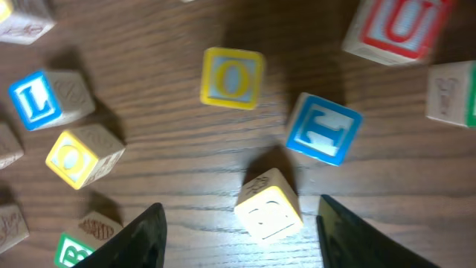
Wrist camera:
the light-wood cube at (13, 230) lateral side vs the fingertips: left
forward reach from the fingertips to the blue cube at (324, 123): 1.7 inches
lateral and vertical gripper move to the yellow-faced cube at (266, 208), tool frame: 0.7 inches to the right and 1.0 inches down
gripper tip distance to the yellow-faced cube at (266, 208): 1.8 inches
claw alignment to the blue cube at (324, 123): 1.8 inches to the right and 1.0 inches up
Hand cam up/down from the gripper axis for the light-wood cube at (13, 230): down
